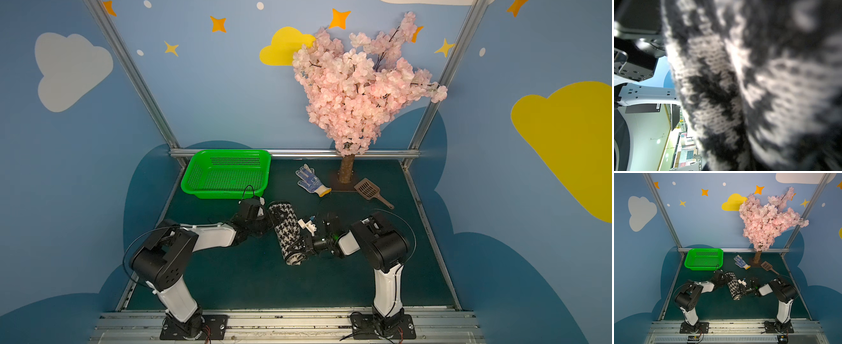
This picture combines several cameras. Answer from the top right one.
estimated depth of the surface at column 626, row 81 - 8.6 inches
range to the surface at column 670, row 98 - 13.5 inches
nearer the camera, the surface at column 684, row 108 or the surface at column 673, row 93 - The surface at column 684, row 108
the surface at column 628, row 94 depth value - 11.7 inches
the surface at column 630, row 77 vs the surface at column 642, row 97 closest - The surface at column 630, row 77
